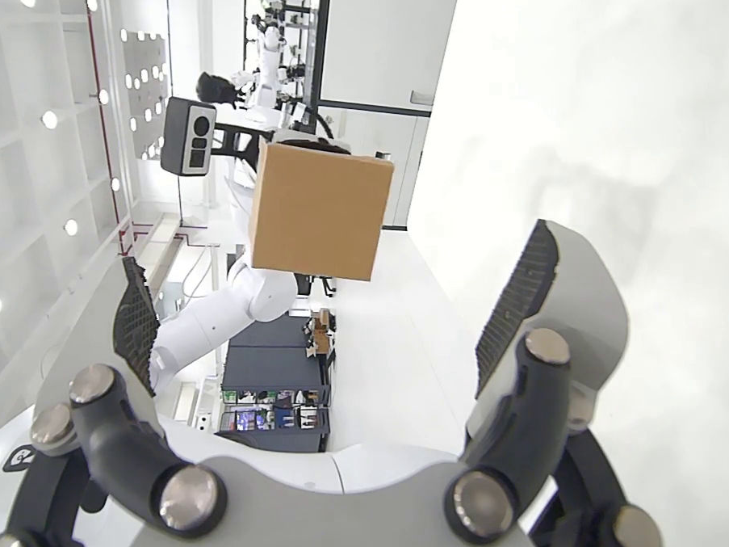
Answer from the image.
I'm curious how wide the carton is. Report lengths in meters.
0.086 m
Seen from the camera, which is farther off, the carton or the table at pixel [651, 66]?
the table
